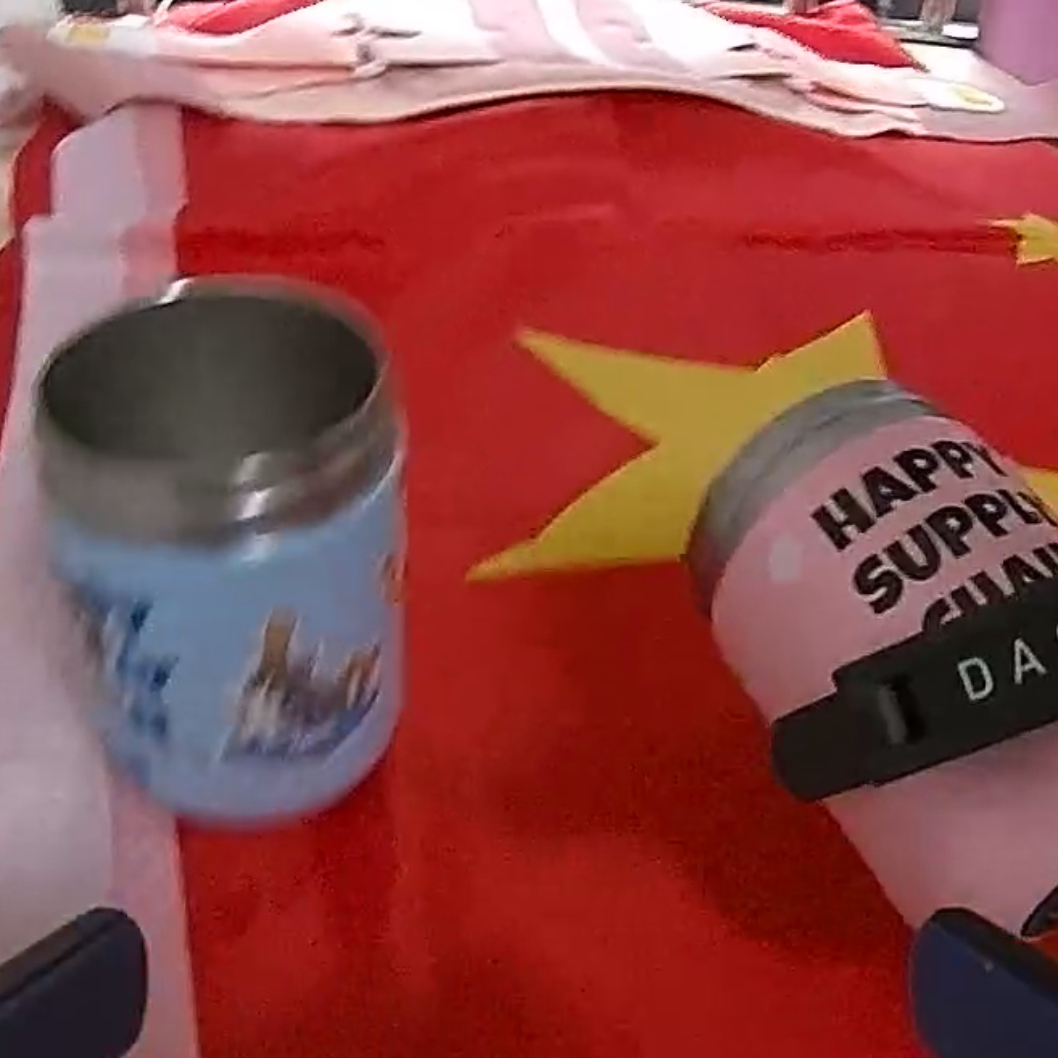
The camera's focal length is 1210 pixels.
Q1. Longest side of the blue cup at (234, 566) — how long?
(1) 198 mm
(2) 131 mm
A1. 2

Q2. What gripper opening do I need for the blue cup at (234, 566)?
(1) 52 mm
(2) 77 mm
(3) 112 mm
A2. 2

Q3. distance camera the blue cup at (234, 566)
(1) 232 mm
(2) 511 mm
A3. 1

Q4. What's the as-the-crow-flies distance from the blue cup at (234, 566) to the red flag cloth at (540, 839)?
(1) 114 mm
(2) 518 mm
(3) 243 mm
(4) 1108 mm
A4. 1

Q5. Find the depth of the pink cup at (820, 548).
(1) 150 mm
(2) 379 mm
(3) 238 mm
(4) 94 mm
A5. 3

